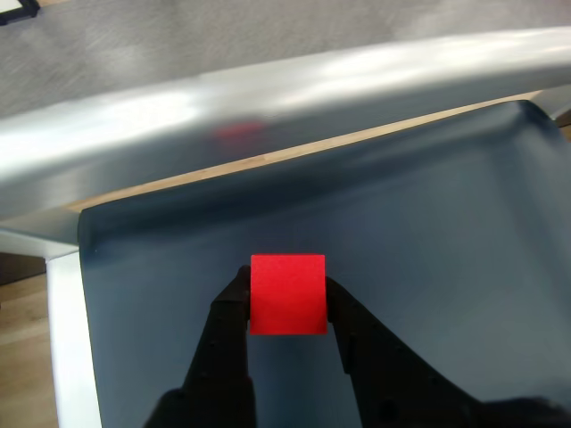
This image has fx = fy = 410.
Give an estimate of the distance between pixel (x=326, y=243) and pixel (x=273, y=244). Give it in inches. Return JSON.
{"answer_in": 1.1}
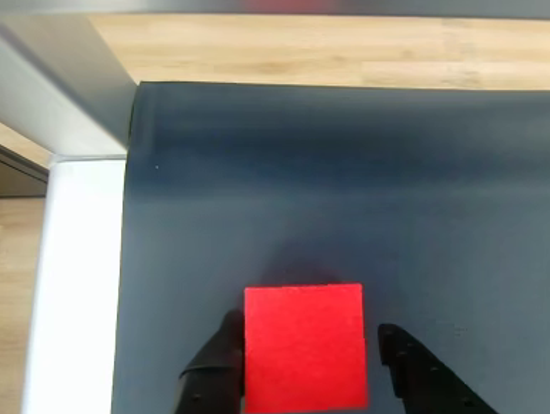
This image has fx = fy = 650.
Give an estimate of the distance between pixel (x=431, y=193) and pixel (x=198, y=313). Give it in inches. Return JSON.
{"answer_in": 3.5}
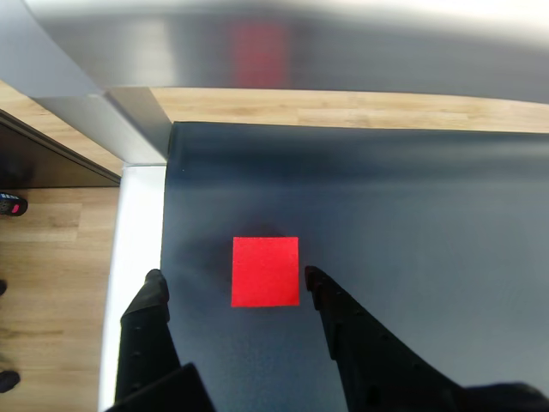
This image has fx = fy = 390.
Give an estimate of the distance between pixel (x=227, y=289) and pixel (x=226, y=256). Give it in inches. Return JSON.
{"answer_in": 0.7}
